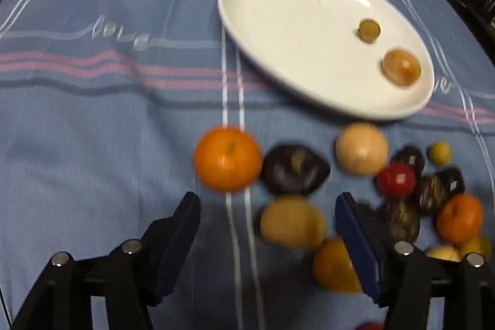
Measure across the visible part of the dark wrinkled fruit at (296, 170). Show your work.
Real span ≈ 4.9 cm
Edges: (261, 170), (330, 170)
Span in the image = 330 − 261 = 69 px
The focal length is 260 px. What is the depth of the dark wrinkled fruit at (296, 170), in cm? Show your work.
Distance = focal length × real span ÷ span in the image = 260 × 4.9 ÷ 69 = 18.5 cm
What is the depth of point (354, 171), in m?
0.195
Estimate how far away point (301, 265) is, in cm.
16.0
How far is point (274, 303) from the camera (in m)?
0.141
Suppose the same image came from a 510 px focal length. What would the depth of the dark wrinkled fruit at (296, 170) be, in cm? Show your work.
Distance = focal length × real span ÷ span in the image = 510 × 4.9 ÷ 69 = 36.2 cm
